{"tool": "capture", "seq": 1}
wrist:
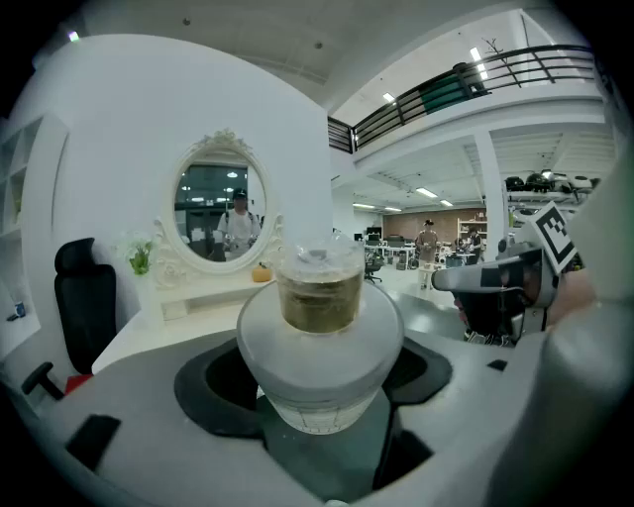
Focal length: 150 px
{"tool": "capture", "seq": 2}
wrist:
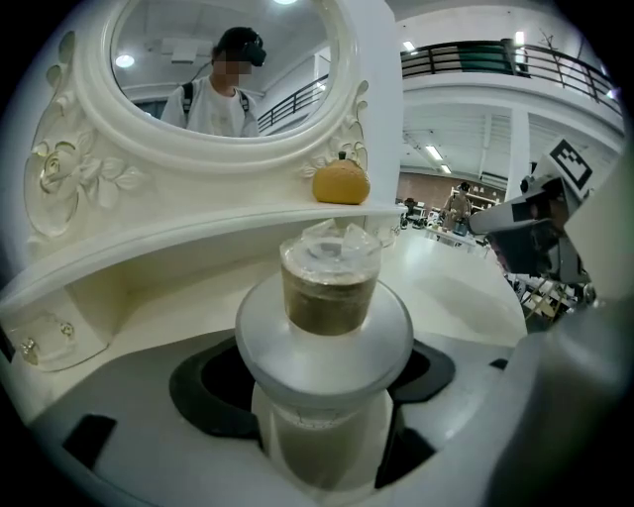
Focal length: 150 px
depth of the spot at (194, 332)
roughly 109 millimeters

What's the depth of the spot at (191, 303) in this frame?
roughly 137 millimeters

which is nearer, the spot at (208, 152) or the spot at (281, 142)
the spot at (208, 152)

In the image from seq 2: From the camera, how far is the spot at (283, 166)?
roughly 224 millimeters

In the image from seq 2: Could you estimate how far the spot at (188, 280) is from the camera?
roughly 167 millimeters

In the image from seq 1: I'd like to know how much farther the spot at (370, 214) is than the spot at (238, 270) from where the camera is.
roughly 4216 millimeters

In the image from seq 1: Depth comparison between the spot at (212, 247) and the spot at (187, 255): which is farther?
the spot at (212, 247)

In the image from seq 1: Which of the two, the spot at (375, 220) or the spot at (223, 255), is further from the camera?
the spot at (375, 220)

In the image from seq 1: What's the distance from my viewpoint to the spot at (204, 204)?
roughly 606 millimeters

